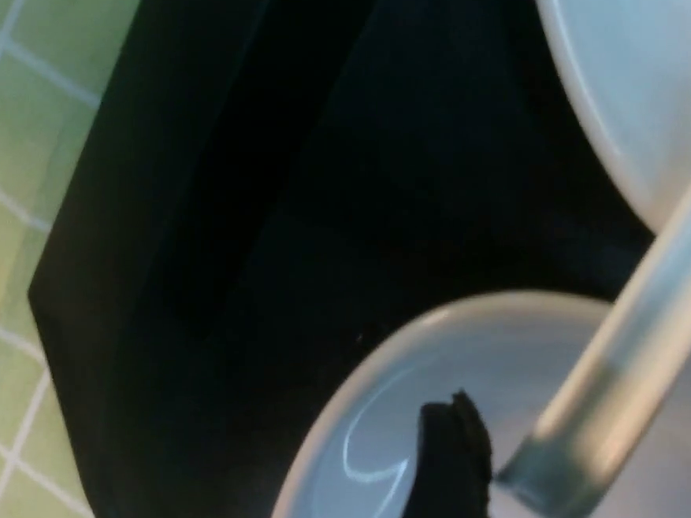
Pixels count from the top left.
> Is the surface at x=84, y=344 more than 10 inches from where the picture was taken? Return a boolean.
false
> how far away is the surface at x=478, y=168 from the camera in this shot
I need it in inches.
The estimated depth of the surface at x=478, y=168 from the camera is 6.6 inches.
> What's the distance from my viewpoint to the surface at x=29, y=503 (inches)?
The z-distance from the camera to the surface at x=29, y=503 is 9.2 inches.
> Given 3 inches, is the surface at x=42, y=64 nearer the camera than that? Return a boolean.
false
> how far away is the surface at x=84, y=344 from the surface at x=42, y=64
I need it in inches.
The distance from the surface at x=42, y=64 to the surface at x=84, y=344 is 3.1 inches.
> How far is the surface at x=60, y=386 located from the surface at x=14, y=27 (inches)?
distance from the surface at x=60, y=386 to the surface at x=14, y=27 is roughly 4.1 inches
